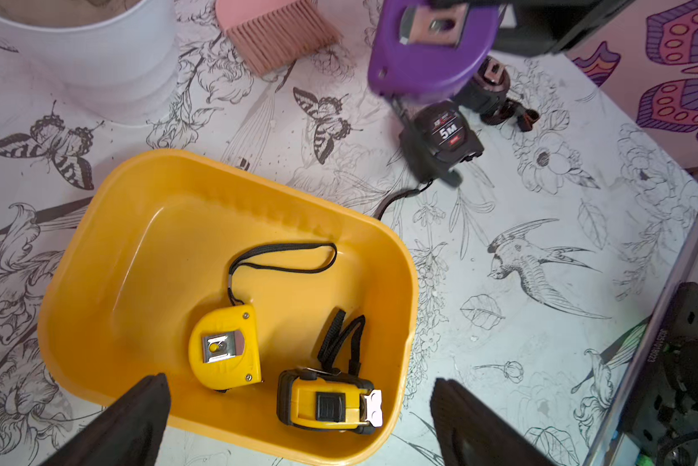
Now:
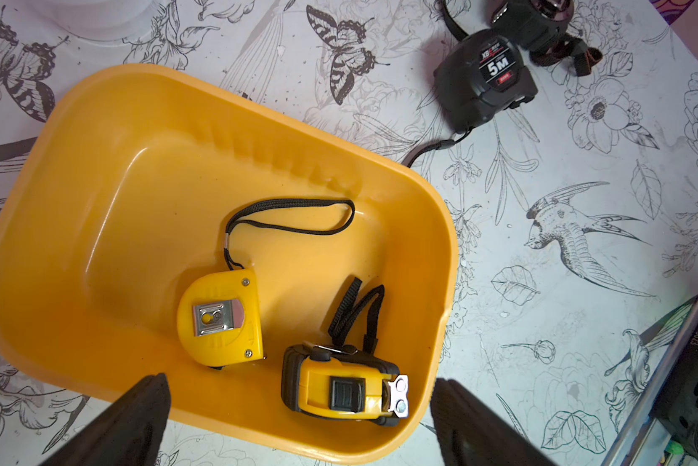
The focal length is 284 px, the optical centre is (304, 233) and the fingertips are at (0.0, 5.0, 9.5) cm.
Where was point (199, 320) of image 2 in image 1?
[207, 349]
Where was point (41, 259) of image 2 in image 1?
[83, 301]
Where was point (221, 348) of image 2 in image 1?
[225, 373]
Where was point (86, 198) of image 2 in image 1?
[116, 250]
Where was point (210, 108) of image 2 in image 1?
[216, 177]
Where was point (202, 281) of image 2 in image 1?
[210, 315]
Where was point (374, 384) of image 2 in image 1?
[352, 397]
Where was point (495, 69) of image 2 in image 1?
[446, 133]
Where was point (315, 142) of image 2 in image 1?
[300, 200]
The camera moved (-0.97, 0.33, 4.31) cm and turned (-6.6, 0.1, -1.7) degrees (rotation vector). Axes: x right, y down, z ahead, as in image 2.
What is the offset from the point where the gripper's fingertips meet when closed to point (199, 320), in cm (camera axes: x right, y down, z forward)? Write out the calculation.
In image 1: (207, 349)
Lens distortion: small, but non-square pixels can throw off triangulation
Depth by eye ≈ 18.0 cm
Right of the camera ≈ -6.7 cm
Down from the camera ≈ 5.2 cm
From the fingertips = (right, down, depth) - fingertips = (-6.7, 5.2, 18.0) - (0.0, 5.0, 9.5) = (-6.7, 0.2, 8.5) cm
Between the fingers? no
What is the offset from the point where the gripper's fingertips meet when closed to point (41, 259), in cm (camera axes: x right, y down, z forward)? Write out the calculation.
In image 1: (83, 301)
Lens distortion: small
Corrected for the turn = (83, 301) rotated by (6.6, -0.1, 1.7) degrees = (85, 261)
Shift in x = 85 - 41 = 44 px
Pixels from centre = 85 - 304 = -219 px
Depth = (focal length · move right - pixels from centre · move ahead) / shift = (284 · (-0.97) - (-219) · 4.31) / 44 = (-275.48 - (-943.89)) / 44 = 668.41 / 44 = 15.2 cm
Right of the camera = (x - centre x) · depth / focal length = (41 - 304) · 15.2 / 284 = -14.1 cm
Down from the camera = (y - centre y) · depth / focal length = (259 - 233) · 15.2 / 284 = 1.4 cm
From the fingertips = (right, down, depth) - fingertips = (-14.1, 1.4, 15.2) - (0.0, 5.0, 9.5) = (-14.1, -3.6, 5.7) cm
Between the fingers? no
